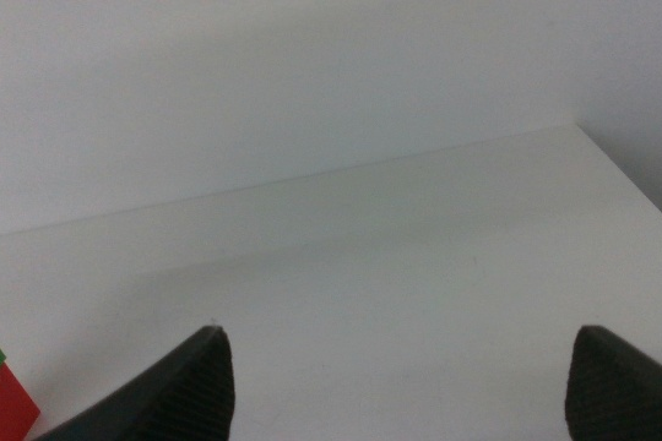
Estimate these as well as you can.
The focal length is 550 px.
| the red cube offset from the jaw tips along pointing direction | 18.4 cm |
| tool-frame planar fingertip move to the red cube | left 23.7 cm and down 15.7 cm |
